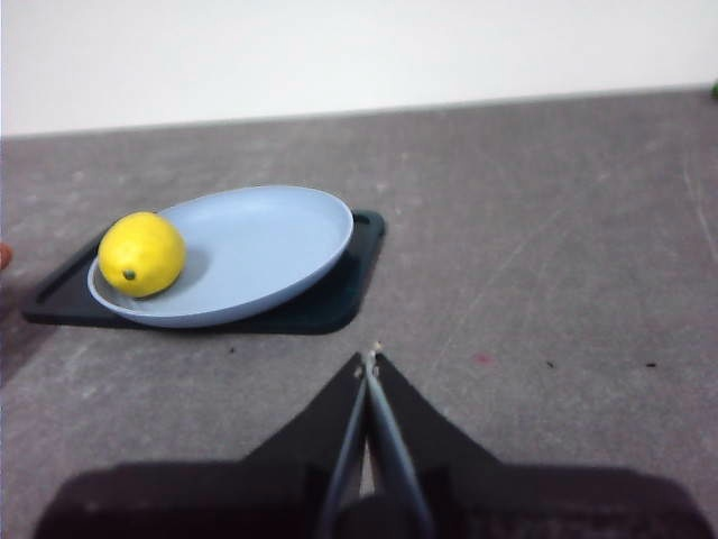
If the hand sits mid-frame, which side of it, left or right, has less room to spare because of the lemon?
A: right
B: left
-> B
Suppose the photo fades out column by column, beginning on the right. Is the lemon gone before the middle of the picture?
A: no
B: yes
-> A
